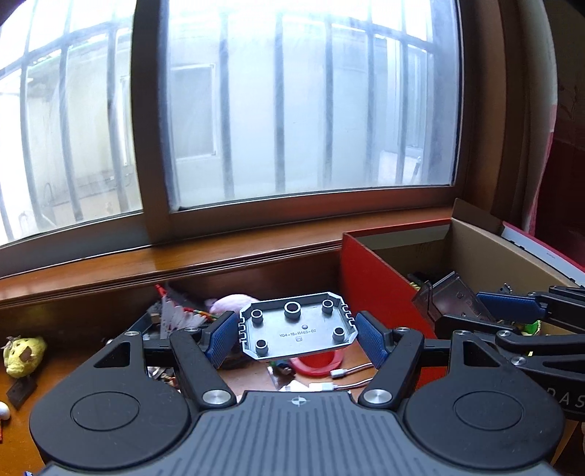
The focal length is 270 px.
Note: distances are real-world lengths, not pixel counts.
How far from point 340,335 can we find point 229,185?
49.4 centimetres

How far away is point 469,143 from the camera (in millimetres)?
564

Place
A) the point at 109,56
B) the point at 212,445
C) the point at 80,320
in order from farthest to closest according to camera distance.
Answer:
1. the point at 109,56
2. the point at 80,320
3. the point at 212,445

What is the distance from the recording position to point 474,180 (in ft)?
1.96

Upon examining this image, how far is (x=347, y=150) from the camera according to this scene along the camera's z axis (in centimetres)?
62.6

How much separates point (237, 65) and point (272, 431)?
1.932ft

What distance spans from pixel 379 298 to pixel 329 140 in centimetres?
41.8

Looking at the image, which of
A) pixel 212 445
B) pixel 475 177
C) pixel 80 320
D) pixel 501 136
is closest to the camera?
pixel 212 445

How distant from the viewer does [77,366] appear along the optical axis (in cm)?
27.3

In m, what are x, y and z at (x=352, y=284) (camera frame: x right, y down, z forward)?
(0.077, 0.048, 0.386)

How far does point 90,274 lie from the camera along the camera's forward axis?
0.32 metres

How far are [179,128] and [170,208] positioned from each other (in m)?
0.19

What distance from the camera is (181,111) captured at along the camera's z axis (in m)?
0.45

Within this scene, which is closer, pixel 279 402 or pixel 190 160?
pixel 279 402

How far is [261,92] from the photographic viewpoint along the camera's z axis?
49.9 cm

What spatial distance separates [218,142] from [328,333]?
48.9 centimetres

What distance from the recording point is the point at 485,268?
39.7 centimetres

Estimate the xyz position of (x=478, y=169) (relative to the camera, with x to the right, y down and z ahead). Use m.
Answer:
(0.463, -0.208, 0.576)

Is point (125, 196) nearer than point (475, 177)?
Yes

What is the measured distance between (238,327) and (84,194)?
0.54 metres

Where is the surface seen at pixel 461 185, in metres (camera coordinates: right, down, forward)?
(0.426, -0.169, 0.617)

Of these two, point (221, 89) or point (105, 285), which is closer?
point (105, 285)

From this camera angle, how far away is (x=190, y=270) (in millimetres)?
351
